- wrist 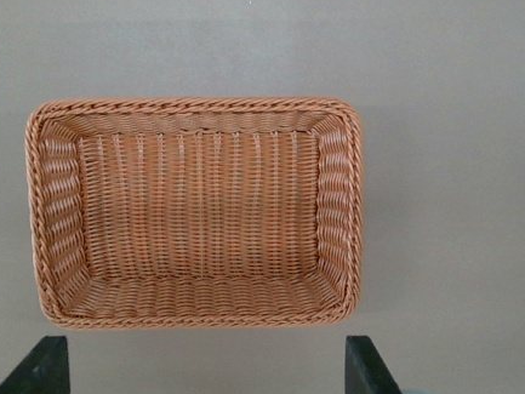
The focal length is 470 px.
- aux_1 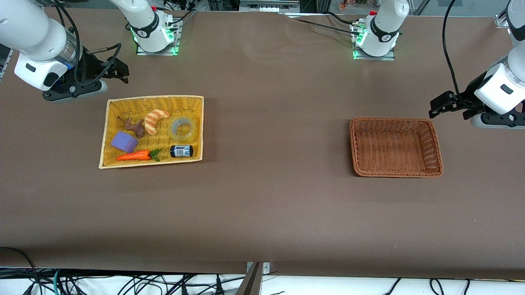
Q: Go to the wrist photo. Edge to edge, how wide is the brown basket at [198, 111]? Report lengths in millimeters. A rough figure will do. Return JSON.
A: {"value_mm": 240}
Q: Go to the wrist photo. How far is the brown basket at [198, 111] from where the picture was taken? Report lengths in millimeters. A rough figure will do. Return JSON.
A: {"value_mm": 474}
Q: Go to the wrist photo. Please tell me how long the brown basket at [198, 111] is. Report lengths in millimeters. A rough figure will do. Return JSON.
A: {"value_mm": 339}
